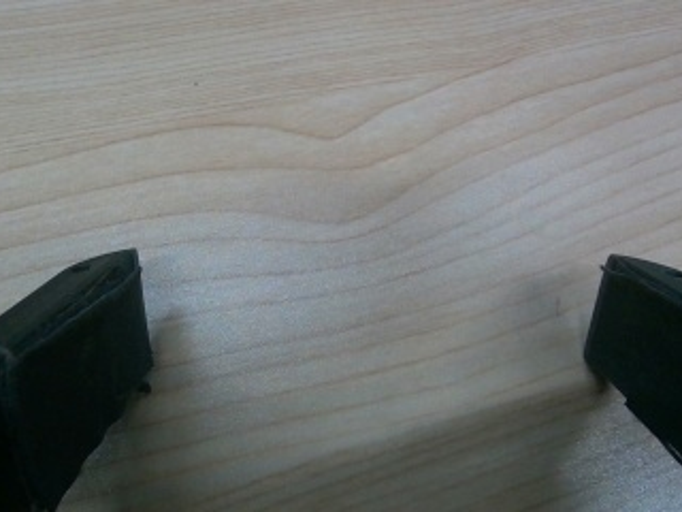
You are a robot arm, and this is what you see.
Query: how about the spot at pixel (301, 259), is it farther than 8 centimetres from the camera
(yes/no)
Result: yes
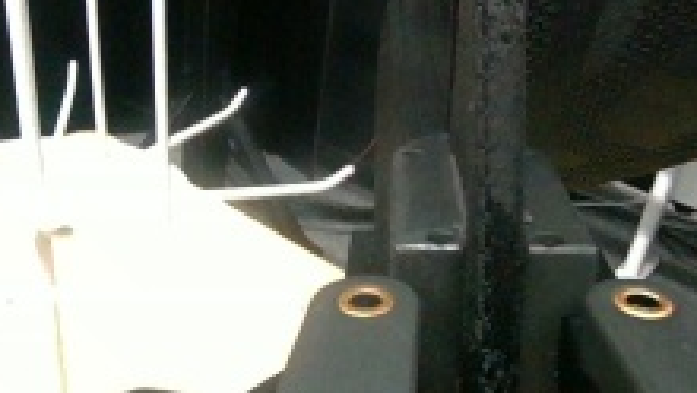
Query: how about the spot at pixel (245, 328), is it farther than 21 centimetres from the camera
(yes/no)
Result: yes
